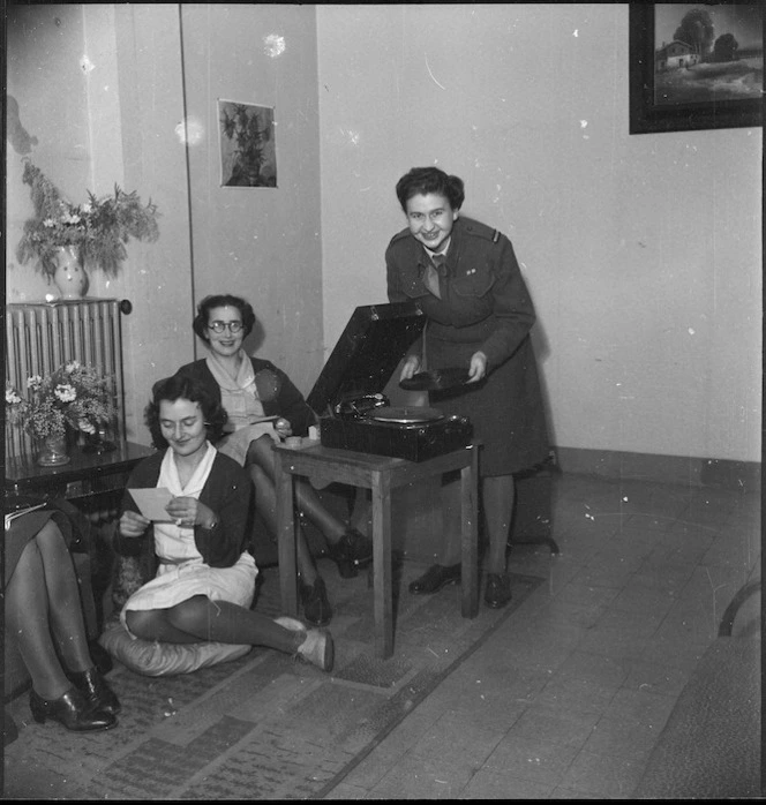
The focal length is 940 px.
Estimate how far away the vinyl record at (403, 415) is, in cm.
295.3
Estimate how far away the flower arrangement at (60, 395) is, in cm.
306.2
